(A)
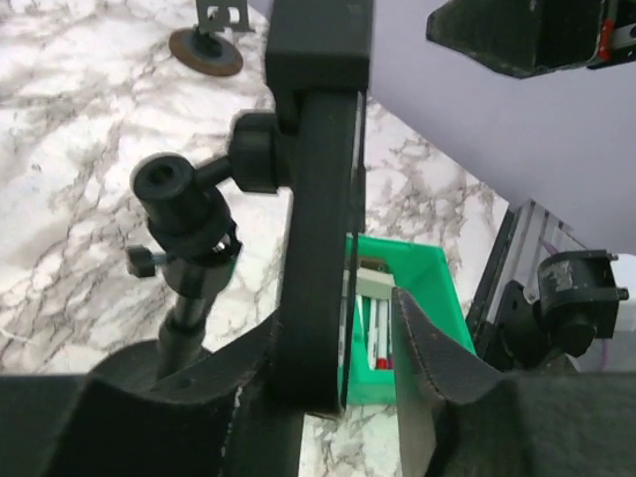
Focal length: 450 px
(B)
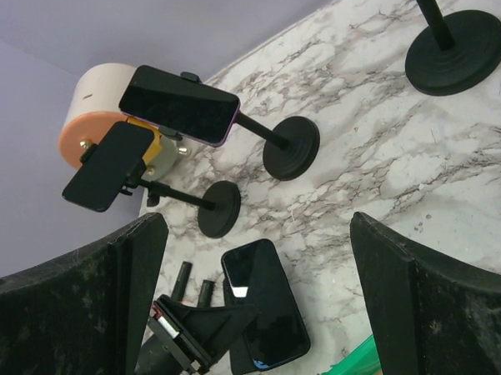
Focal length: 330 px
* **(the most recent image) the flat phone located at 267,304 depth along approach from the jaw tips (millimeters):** 63
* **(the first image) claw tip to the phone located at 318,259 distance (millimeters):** 63
